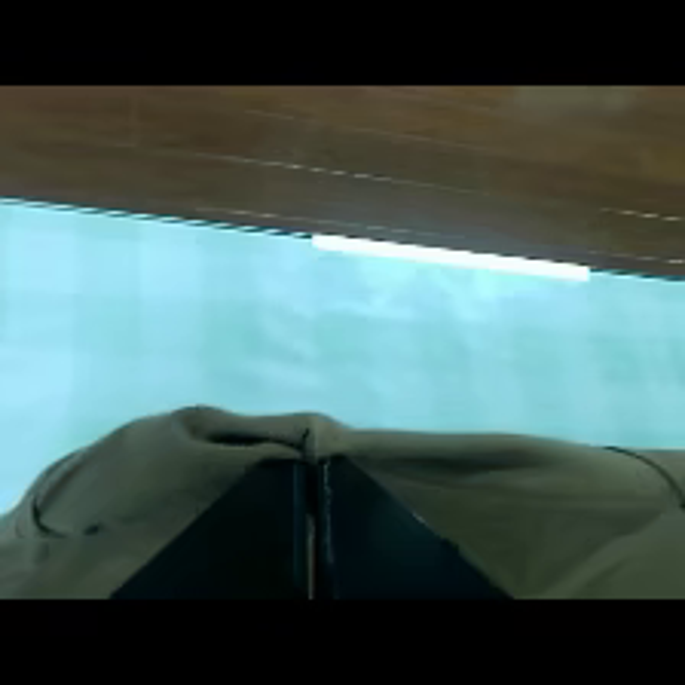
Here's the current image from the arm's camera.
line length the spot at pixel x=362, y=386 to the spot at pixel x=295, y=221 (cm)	13
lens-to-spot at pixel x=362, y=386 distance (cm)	49
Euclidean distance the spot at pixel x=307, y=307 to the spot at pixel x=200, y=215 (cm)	10
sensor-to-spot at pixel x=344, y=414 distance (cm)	48
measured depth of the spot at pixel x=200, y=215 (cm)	50
